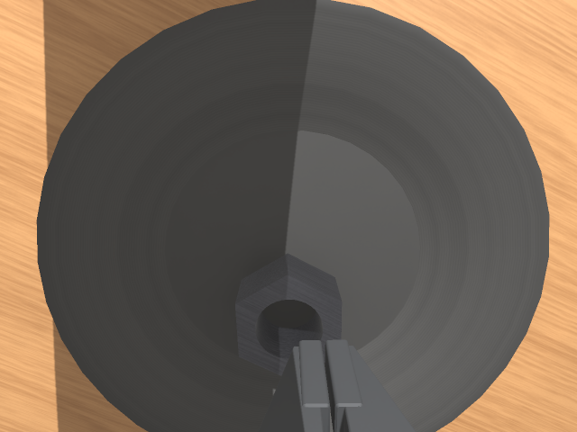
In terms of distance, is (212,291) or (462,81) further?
(212,291)

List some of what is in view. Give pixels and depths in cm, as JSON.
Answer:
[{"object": "nut", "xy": [279, 285], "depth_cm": 13.4}, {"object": "plate", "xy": [307, 179], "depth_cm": 14.4}]

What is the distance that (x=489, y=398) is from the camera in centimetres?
17.8

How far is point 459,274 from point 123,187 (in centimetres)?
13.2

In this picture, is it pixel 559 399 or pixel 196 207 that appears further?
pixel 559 399

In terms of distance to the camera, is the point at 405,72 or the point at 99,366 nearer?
the point at 405,72

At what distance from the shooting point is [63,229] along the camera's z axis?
13.3cm

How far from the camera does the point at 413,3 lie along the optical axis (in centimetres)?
13.1

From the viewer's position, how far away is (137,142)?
13.1cm

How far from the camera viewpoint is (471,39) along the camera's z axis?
13.4cm

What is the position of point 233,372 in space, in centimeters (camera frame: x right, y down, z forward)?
(-2.4, 6.8, 16.5)

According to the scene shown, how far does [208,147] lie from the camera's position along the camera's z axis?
0.139 m

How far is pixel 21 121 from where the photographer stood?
14.2 cm

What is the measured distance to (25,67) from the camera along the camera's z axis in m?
0.137

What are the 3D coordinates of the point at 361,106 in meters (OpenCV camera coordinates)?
(0.025, -0.038, 0.131)

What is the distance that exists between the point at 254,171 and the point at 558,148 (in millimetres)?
117

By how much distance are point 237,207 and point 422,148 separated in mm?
72

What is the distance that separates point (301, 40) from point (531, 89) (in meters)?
0.088
